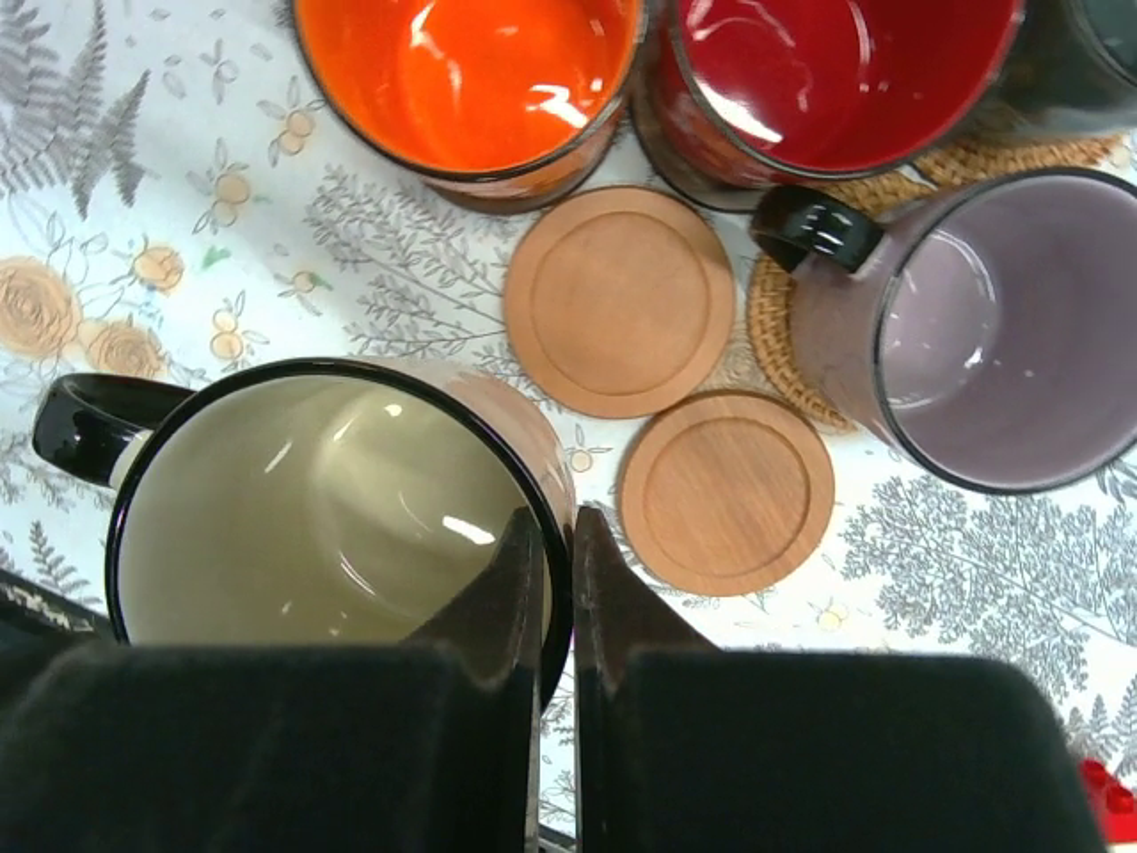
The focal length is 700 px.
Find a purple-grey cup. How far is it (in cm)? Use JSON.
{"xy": [995, 329], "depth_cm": 26.1}
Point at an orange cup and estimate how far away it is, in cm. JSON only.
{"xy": [466, 80], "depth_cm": 24.6}
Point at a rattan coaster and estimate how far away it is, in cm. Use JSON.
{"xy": [768, 336], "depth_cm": 27.5}
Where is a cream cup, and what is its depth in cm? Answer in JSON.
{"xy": [302, 516], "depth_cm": 17.5}
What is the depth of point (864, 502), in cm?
29.8
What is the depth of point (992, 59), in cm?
17.4
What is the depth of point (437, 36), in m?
0.240
